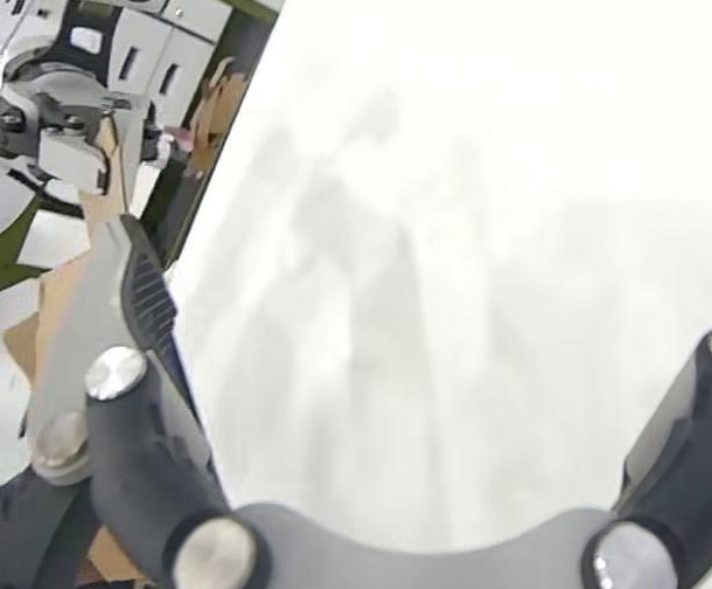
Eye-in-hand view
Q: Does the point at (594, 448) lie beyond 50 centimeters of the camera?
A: No
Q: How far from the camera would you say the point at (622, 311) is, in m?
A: The estimated depth of the point at (622, 311) from the camera is 0.253 meters.
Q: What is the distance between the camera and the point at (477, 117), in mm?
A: The estimated depth of the point at (477, 117) from the camera is 350 millimeters.
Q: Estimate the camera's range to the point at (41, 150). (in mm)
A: The point at (41, 150) is at a depth of 324 millimeters.
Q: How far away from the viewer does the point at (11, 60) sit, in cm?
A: The depth of the point at (11, 60) is 34.4 centimeters.
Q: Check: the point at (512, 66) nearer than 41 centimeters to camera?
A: Yes
